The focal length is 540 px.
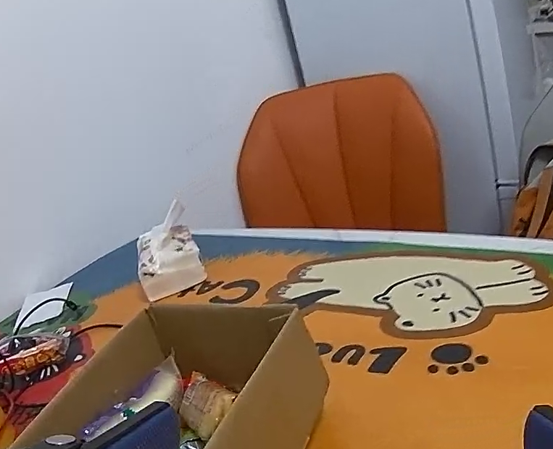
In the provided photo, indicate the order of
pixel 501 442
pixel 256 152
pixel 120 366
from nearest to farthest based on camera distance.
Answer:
pixel 501 442, pixel 120 366, pixel 256 152

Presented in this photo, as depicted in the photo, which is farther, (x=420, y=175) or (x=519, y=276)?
(x=420, y=175)

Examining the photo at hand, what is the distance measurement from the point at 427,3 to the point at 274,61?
423 mm

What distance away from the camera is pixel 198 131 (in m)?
1.193

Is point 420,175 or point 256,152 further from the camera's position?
point 256,152

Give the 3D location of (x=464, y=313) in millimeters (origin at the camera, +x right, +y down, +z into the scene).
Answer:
(184, 87, 504)

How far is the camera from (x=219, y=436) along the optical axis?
291 millimetres

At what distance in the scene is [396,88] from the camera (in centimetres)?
119.2

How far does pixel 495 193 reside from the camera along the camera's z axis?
1.220 m

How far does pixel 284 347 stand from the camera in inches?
14.50

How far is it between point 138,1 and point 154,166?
1.171 ft

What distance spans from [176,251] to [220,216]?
51.4 centimetres

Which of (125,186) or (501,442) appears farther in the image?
(125,186)

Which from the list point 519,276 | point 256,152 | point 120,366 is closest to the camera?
point 120,366

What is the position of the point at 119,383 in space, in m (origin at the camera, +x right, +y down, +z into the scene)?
(-0.132, 0.127, 0.419)

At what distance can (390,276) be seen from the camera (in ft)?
2.021

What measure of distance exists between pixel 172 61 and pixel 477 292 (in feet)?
2.806

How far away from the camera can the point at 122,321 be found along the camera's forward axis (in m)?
0.710

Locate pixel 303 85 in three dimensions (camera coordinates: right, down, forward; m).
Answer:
(0.066, -0.375, 1.431)

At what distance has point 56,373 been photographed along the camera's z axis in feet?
2.026

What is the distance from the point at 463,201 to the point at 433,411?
0.964 metres

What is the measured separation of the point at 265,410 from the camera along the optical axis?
0.335 m

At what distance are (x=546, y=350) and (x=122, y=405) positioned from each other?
1.183 ft
